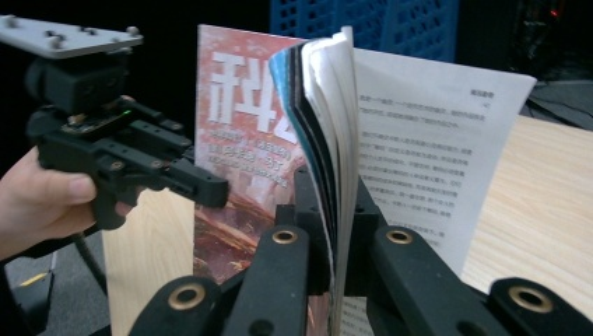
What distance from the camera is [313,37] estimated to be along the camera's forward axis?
0.444m

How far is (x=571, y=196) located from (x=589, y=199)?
14mm

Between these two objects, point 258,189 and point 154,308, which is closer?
point 154,308

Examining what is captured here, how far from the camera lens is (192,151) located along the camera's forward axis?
21.9 cm

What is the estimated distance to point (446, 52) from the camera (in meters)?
0.352

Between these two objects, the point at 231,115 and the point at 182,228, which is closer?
the point at 231,115

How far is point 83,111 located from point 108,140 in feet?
0.085

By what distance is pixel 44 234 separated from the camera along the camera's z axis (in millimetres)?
250

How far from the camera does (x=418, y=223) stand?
0.491 ft

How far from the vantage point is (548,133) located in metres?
0.414

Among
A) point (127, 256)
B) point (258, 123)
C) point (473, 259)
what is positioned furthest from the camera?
point (127, 256)

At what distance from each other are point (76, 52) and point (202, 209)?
12.4 centimetres

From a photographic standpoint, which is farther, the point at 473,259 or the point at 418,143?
the point at 473,259

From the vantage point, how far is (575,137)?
39.6 cm

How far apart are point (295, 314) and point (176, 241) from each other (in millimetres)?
388

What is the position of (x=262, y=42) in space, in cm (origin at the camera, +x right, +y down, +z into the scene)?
(-1.8, -6.7, 16.3)

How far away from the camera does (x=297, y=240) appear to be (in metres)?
0.074

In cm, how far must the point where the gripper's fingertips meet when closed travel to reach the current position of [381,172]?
4.8

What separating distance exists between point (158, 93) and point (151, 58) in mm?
80

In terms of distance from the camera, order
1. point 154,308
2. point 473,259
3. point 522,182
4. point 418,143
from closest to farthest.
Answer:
1. point 154,308
2. point 418,143
3. point 473,259
4. point 522,182

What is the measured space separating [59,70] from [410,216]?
0.219 m

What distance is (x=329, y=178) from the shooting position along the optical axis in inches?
2.61

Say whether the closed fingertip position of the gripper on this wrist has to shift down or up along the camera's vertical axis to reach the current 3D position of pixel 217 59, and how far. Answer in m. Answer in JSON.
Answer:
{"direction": "up", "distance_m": 0.069}

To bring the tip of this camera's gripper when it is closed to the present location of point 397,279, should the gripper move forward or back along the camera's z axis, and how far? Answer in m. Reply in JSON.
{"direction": "back", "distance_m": 0.049}

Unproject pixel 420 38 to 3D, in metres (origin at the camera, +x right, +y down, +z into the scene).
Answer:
(0.132, -0.137, 0.322)

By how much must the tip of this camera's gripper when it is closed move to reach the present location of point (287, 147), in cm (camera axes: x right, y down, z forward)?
(-1.4, -1.8, 6.8)

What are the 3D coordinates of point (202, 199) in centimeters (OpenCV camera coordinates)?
(-6.1, 2.1, 19.9)
